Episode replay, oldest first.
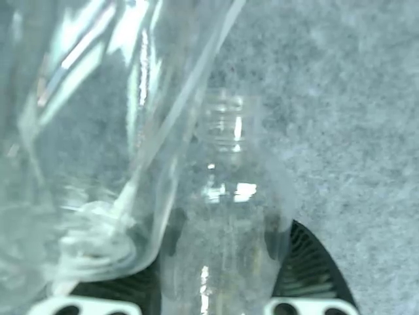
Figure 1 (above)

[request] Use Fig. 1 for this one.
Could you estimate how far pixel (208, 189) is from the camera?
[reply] roughly 121 millimeters
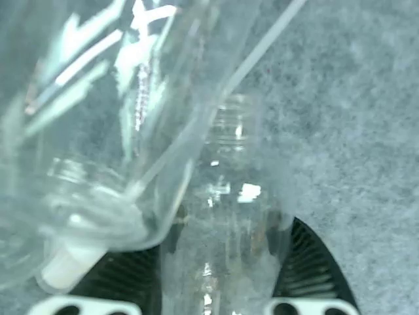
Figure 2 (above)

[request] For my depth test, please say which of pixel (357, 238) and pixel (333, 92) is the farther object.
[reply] pixel (357, 238)
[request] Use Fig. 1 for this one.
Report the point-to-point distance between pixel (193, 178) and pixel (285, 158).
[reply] roughly 38 millimeters
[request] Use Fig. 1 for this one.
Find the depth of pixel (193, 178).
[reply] roughly 120 millimeters
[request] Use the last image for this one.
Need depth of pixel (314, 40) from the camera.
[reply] roughly 100 millimeters
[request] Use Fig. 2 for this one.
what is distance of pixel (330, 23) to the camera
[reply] roughly 99 millimeters
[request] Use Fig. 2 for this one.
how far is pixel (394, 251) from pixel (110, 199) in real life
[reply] roughly 126 millimeters
